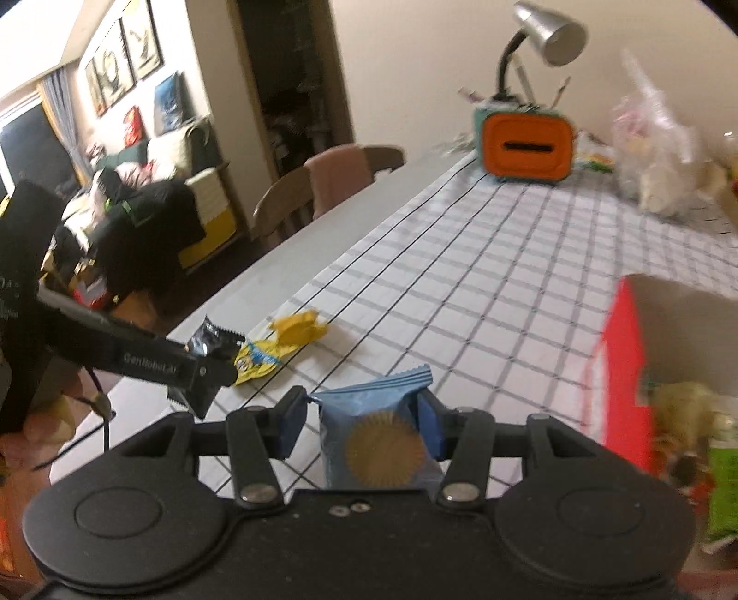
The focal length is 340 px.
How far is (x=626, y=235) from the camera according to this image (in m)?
0.422

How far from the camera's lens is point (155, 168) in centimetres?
178.7

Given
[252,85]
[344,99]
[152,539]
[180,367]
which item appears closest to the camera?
[152,539]

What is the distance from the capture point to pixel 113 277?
137.3 centimetres

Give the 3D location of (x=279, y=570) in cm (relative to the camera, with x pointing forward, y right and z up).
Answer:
(3.9, -1.2, -3.7)

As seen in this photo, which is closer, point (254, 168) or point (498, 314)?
point (498, 314)

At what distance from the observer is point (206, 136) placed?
168.3cm

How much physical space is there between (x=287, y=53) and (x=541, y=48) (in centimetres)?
296.6

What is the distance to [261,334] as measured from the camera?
381 mm

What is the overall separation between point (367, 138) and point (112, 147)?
3.378 meters

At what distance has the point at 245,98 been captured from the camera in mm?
1764

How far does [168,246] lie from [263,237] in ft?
3.890

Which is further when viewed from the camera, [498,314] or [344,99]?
[344,99]

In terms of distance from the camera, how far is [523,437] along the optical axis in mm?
80

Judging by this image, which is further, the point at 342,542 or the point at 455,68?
the point at 455,68

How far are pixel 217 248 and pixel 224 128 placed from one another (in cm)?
75.3

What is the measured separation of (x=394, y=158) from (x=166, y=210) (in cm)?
123.3

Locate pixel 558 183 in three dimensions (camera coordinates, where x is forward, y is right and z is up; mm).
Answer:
(570, 391, 262)

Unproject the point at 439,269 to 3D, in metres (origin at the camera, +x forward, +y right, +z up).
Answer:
(0.422, 0.097, 0.056)

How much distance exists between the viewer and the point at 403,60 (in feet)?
2.997

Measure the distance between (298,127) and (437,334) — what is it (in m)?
3.472

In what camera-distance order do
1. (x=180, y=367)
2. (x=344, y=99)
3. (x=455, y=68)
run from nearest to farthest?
(x=180, y=367), (x=455, y=68), (x=344, y=99)

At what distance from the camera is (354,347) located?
348mm
